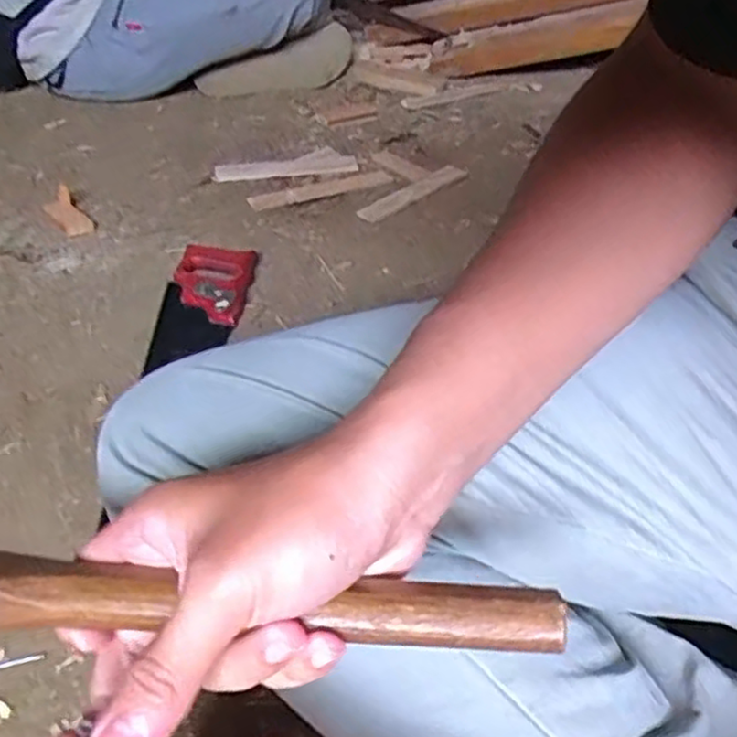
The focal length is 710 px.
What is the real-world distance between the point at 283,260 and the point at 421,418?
2.124 feet

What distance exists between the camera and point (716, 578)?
0.339m

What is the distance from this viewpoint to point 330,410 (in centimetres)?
35.5

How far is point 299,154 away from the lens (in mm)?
1102

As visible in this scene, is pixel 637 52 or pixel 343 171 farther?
pixel 343 171

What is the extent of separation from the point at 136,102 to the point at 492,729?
1153 millimetres

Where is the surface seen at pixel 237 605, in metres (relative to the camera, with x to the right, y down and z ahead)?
(-0.040, 0.072, 0.216)

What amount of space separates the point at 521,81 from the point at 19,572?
1265 mm

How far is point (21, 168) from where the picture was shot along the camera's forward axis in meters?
1.070

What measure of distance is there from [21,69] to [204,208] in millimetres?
580

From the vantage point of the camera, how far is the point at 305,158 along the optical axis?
3.572 ft

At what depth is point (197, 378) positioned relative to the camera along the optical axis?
0.375 metres

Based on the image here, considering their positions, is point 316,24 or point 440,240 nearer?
point 440,240

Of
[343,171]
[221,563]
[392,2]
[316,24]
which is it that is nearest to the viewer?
[221,563]

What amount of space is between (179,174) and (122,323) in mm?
370

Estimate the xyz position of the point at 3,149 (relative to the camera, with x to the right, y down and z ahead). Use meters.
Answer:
(-0.553, -0.331, 1.075)

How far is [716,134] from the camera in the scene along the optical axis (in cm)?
30.5

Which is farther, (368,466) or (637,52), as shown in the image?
(637,52)

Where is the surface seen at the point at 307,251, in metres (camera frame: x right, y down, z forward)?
(-0.076, -0.146, 0.890)

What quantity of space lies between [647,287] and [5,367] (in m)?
0.649

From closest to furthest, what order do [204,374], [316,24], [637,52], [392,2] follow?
1. [637,52]
2. [204,374]
3. [316,24]
4. [392,2]

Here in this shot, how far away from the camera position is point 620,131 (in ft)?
1.020

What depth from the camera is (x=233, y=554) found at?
8.65 inches
